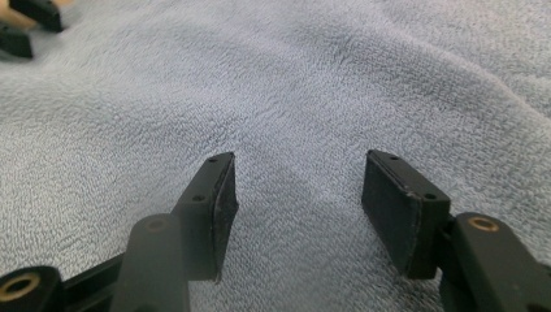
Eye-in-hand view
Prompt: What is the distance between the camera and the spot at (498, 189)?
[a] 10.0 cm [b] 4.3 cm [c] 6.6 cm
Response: [a] 10.0 cm

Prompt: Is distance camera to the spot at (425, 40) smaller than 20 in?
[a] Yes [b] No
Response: [a] Yes

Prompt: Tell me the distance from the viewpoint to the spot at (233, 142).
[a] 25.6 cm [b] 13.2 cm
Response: [b] 13.2 cm

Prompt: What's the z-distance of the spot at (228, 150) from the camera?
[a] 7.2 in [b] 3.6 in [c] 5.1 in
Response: [c] 5.1 in

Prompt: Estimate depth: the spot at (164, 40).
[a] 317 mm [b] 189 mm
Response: [b] 189 mm

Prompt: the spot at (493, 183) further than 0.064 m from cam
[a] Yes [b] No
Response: [a] Yes

